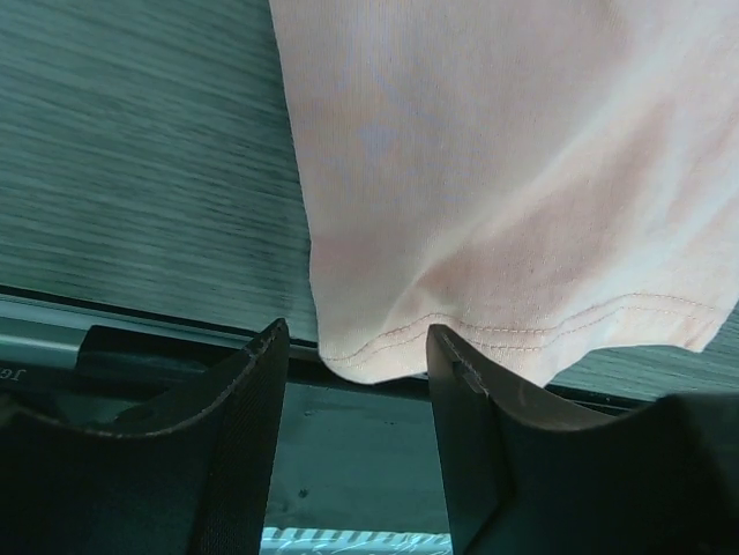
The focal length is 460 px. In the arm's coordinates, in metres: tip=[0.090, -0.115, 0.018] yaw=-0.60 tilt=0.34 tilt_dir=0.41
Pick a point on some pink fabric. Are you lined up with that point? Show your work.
Pink fabric: at (520, 167)
Going straight down, the gripper lands at: (354, 314)
Error right in the picture: about 0.050 m
Error up in the picture: about 0.050 m
Picture right, in the arm's axes = (cos(yaw), sin(yaw)) = (cos(-0.60), sin(-0.60)) = (0.825, -0.565)
Picture up, in the arm's axes = (-sin(yaw), cos(yaw)) = (0.565, 0.825)
Move = error right * picture right + error up * picture up = 0.050 * (0.825, -0.565) + 0.050 * (0.565, 0.825) = (0.070, 0.013) m
Target = tip + move = (0.090, -0.115) + (0.070, 0.013) = (0.160, -0.102) m
Length of the move = sqrt(0.070^2 + 0.013^2) = 0.071 m
Lined up (within 0.02 m)? 0.071 >= 0.02, so no
